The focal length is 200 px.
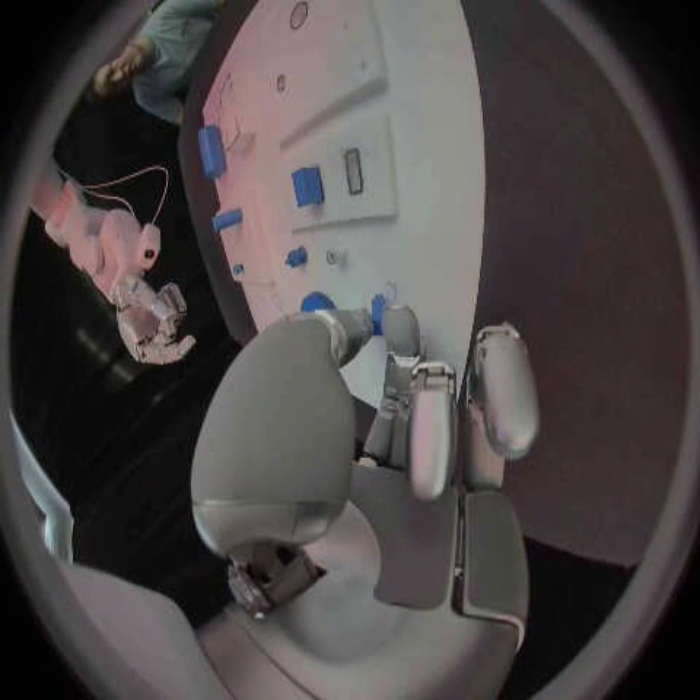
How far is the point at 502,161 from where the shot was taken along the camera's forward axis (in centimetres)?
6.3

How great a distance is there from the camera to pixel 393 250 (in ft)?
0.41

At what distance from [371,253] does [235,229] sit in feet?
0.73

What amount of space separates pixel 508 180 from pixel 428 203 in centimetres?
4.6

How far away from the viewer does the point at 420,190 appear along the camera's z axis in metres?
0.10

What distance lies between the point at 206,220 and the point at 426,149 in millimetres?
458

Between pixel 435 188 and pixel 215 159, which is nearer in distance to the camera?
pixel 435 188

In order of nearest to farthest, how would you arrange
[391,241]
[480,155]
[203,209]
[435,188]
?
[480,155] → [435,188] → [391,241] → [203,209]

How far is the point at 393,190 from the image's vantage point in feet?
0.34

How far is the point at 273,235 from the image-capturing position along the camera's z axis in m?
0.20

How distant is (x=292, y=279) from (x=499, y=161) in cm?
21.0

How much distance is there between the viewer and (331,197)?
12.8 cm

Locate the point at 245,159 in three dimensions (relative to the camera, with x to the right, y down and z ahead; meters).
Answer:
(-0.125, -0.177, 0.170)

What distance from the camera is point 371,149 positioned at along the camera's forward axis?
0.10 m

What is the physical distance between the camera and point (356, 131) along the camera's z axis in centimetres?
9.4

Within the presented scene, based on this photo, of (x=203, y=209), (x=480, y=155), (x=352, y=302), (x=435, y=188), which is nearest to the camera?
(x=480, y=155)

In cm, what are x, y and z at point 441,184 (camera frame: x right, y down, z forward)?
(4.8, -7.2, 8.7)

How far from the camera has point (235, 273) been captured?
0.905 ft

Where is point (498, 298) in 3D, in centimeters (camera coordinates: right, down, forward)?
(8.4, -2.4, 9.5)

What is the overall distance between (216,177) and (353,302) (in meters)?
0.27

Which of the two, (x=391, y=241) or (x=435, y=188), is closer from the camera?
(x=435, y=188)

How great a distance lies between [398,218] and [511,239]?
67 mm

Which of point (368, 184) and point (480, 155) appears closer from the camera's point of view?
point (480, 155)
